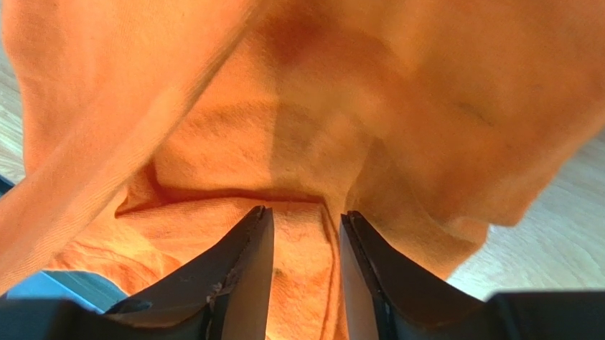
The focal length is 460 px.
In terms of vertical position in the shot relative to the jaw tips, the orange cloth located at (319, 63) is further up.
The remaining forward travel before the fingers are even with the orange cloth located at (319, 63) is 13 mm.
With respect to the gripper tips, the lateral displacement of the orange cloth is 4 mm to the right.
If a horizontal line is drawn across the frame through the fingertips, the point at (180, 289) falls below it.
